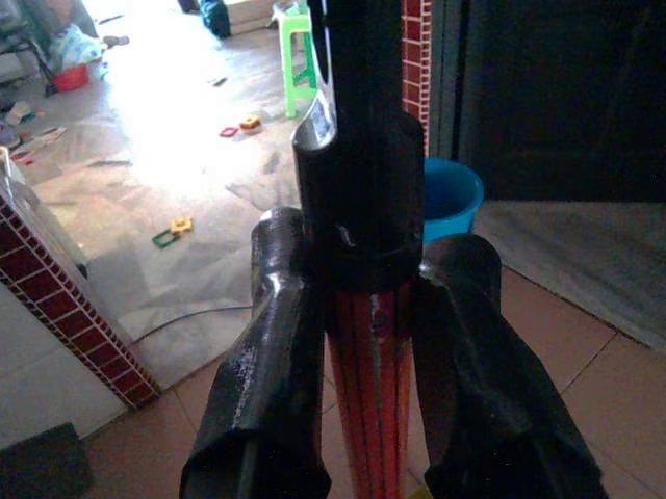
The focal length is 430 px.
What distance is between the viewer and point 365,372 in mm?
101

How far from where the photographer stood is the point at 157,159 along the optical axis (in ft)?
5.90

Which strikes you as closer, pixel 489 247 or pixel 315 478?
pixel 315 478

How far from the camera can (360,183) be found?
2.69 inches

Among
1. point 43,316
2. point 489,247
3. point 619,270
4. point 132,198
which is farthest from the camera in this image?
point 132,198

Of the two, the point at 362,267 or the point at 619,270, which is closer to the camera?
the point at 362,267

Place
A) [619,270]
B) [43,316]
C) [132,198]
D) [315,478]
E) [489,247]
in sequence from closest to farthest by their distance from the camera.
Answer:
[315,478]
[489,247]
[43,316]
[619,270]
[132,198]

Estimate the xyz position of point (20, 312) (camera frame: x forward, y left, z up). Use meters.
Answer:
(0.691, 0.515, -0.106)

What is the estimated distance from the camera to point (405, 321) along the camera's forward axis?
9.2 cm

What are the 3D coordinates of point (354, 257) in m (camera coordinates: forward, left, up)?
(0.077, -0.003, -0.002)

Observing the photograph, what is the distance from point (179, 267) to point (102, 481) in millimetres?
597

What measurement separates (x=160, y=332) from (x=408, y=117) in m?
1.17

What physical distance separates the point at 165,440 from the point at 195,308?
1.170 feet

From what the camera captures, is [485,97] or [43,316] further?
[485,97]

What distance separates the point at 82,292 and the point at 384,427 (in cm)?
80.2

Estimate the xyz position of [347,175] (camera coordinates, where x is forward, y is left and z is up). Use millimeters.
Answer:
(68, -2, 12)

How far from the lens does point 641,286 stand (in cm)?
100.7

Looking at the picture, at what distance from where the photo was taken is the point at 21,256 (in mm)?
642

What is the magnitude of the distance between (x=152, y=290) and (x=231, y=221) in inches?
13.30

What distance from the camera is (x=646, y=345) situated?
0.91 meters

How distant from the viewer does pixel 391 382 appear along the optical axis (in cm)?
10.4

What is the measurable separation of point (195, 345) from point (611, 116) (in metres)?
1.20

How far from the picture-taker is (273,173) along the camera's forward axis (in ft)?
5.24
